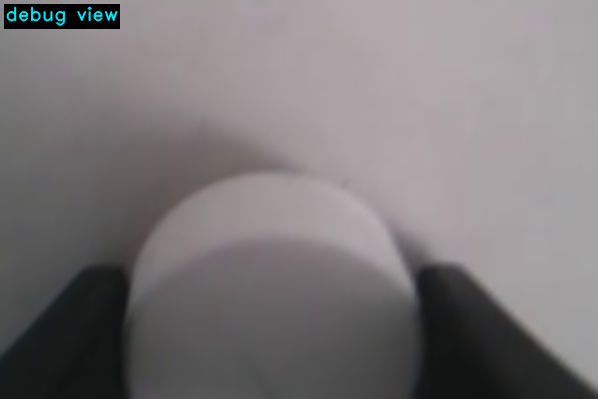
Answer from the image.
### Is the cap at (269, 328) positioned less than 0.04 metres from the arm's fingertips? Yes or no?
yes

